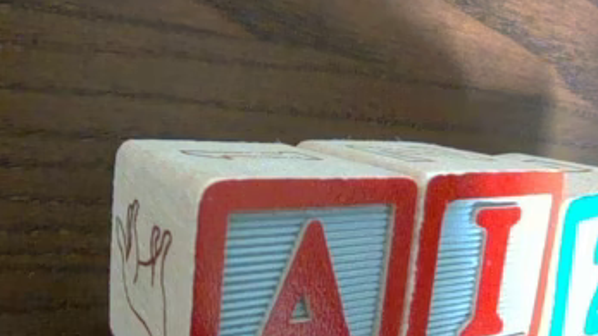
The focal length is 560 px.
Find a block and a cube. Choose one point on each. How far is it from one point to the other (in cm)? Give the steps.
Block: pixel (262, 250), depth ≈ 5.9 cm
Cube: pixel (488, 205), depth ≈ 7.5 cm
Offset in the image plane ≈ 3.1 cm
Depth offset = 7.5 - 5.9 = 1.6 cm
Total distance = sqrt(offset in the image plane^2 + depth offset^2) = sqrt(3.1^2 + 1.6^2) = 3.5 cm
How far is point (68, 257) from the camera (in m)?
0.080
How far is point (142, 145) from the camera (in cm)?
7.5
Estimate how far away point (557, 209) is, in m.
0.082
